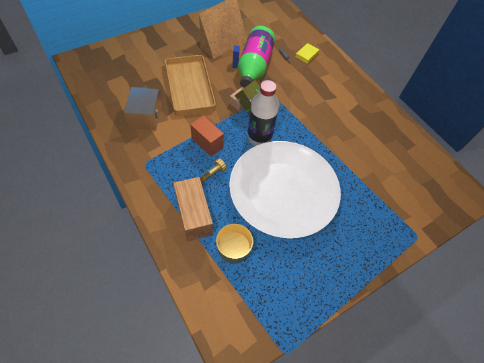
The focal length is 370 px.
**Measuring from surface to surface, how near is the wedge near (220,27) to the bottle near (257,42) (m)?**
0.031 m

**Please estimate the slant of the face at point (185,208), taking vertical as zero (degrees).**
90 deg

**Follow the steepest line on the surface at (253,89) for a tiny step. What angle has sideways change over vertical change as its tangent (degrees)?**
58 deg

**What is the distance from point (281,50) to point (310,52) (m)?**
0.077 m

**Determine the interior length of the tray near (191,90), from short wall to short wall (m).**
0.171 m

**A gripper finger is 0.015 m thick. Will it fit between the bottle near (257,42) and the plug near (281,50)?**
yes

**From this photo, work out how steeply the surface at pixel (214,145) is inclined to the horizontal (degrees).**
90 deg

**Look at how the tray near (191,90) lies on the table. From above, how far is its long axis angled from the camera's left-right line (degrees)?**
77 deg

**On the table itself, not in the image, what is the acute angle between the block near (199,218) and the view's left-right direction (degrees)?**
73 deg

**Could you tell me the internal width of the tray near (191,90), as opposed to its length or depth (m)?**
0.093 m

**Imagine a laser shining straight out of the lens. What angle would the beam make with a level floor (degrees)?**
59 deg

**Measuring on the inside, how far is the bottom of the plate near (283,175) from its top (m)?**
0.025 m

